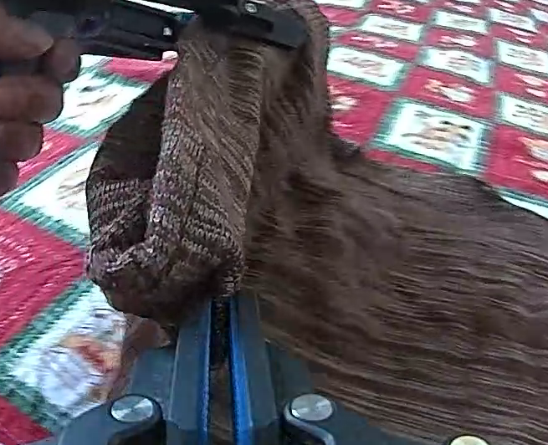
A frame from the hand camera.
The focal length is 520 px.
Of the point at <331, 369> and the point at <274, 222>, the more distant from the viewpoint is the point at <274, 222>.
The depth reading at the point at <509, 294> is 24.9 cm.
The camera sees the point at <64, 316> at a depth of 24.1 cm.
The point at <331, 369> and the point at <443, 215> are 14.6 cm apart.
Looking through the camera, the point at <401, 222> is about 29.3 cm away.
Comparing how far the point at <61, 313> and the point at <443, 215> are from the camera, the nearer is the point at <61, 313>.
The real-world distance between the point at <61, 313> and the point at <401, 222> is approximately 19.3 cm.
